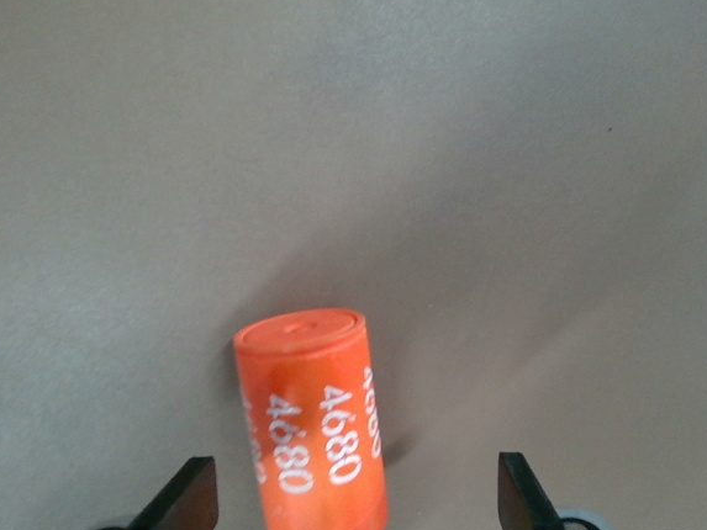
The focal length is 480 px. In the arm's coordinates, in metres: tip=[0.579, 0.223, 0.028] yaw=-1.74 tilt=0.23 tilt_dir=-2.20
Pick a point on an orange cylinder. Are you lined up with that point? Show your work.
Orange cylinder: pixel (316, 434)
Spot straight below the gripper: (360, 465)
Gap right in the picture ≈ -0.014 m
Gap up in the picture ≈ 0.016 m
Picture right, in the arm's axes = (cos(yaw), sin(yaw)) = (cos(-1.74), sin(-1.74)) = (-0.168, -0.986)
Picture up, in the arm's axes = (-sin(yaw), cos(yaw)) = (0.986, -0.168)
Move = gap right * picture right + gap up * picture up = -0.014 * (-0.168, -0.986) + 0.016 * (0.986, -0.168) = (0.018, 0.011) m
Goal = tip + move = (0.579, 0.223) + (0.018, 0.011) = (0.597, 0.234) m
Length of the move = sqrt(0.018^2 + 0.011^2) = 0.021 m
Lined up (within 0.02 m)? 0.021 >= 0.02, so no
